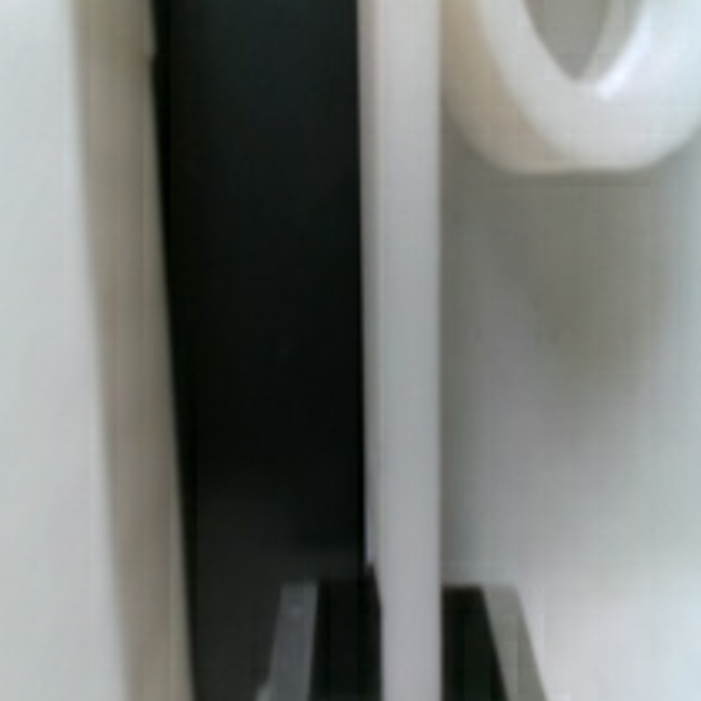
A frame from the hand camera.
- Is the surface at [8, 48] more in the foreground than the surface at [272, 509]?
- Yes
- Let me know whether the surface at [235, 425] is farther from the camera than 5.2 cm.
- Yes
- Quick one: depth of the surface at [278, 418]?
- Depth: 9.8 cm.
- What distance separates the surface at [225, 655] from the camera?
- Roughly 10.1 cm from the viewpoint.
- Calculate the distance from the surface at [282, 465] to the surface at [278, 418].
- About 0.5 cm.
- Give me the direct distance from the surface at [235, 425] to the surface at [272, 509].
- Straight line: 1.1 cm.
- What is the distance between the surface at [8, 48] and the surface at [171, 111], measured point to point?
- About 3.2 cm apart.
